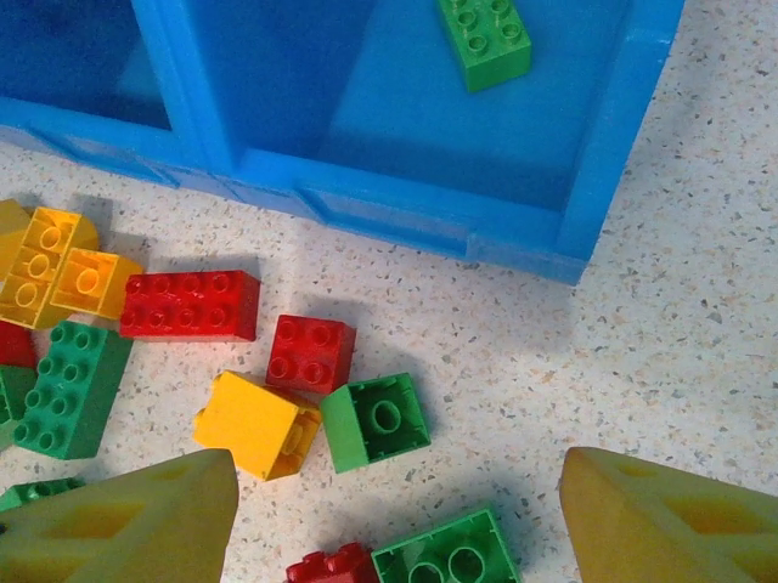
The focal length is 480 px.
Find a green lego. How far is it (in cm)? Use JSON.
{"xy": [373, 419], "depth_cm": 18.8}
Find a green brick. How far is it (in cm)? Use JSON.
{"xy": [68, 403], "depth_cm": 22.1}
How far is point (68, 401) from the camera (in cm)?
22.2
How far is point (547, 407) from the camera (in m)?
0.197
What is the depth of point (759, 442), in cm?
17.7
